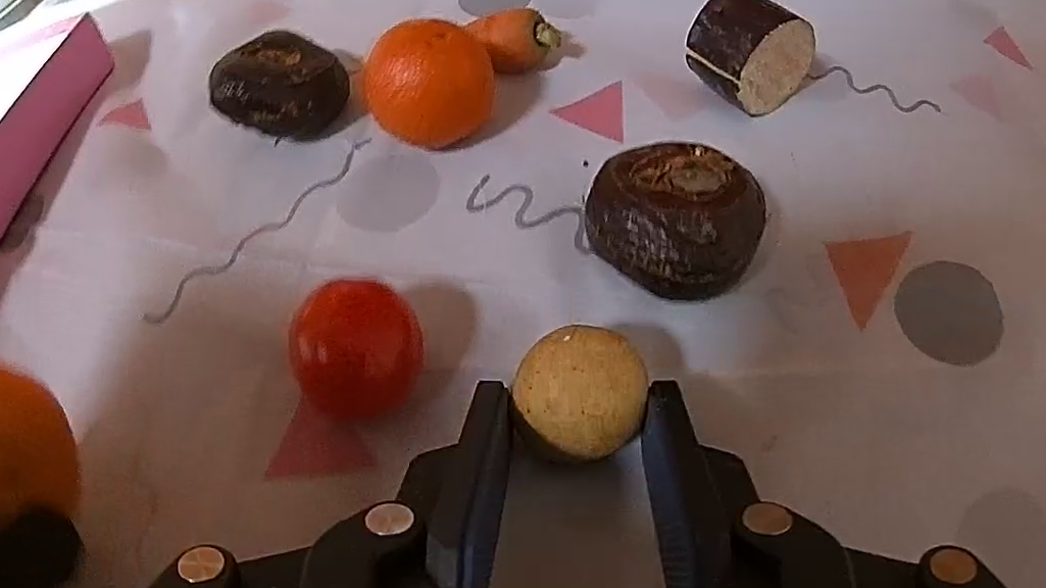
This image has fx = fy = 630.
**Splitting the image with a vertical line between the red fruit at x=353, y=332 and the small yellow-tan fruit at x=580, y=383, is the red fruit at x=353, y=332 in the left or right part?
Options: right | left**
left

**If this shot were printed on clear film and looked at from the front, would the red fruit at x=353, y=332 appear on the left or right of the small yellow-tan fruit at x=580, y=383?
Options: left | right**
left

